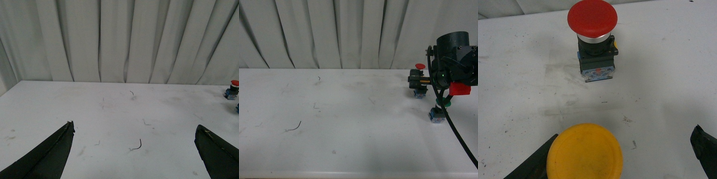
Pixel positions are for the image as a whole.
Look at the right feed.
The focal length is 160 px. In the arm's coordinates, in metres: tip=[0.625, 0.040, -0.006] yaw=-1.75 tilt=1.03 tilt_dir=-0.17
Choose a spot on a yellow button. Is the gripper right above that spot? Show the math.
Yellow button: pixel (584, 158)
Spot straight below the gripper: (615, 152)
Error right in the picture ~ -0.018 m
Error up in the picture ~ -0.018 m
Picture right, in the arm's axes = (cos(yaw), sin(yaw)) = (cos(-1.75), sin(-1.75)) = (-0.178, -0.984)
Picture up, in the arm's axes = (-sin(yaw), cos(yaw)) = (0.984, -0.178)
Move = error right * picture right + error up * picture up = -0.018 * (-0.178, -0.984) + (-0.018) * (0.984, -0.178) = (-0.015, 0.021) m
Target = tip + move = (0.625, 0.040) + (-0.015, 0.021) = (0.610, 0.061) m
Length of the move = sqrt((-0.015)**2 + 0.021**2) = 0.026 m
Lined up (within 0.02 m)? 0.026 >= 0.02, so no
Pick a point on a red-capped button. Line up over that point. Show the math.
Red-capped button: pixel (592, 18)
Spot straight below the gripper: (615, 152)
Error right in the picture ~ -0.020 m
Error up in the picture ~ 0.084 m
Picture right, in the arm's axes = (cos(yaw), sin(yaw)) = (cos(-1.75), sin(-1.75)) = (-0.178, -0.984)
Picture up, in the arm's axes = (-sin(yaw), cos(yaw)) = (0.984, -0.178)
Move = error right * picture right + error up * picture up = -0.020 * (-0.178, -0.984) + 0.084 * (0.984, -0.178) = (0.086, 0.005) m
Target = tip + move = (0.625, 0.040) + (0.086, 0.005) = (0.711, 0.045) m
Length of the move = sqrt(0.086**2 + 0.005**2) = 0.086 m
Already lined up (within 0.02 m)? 0.086 >= 0.02, so no
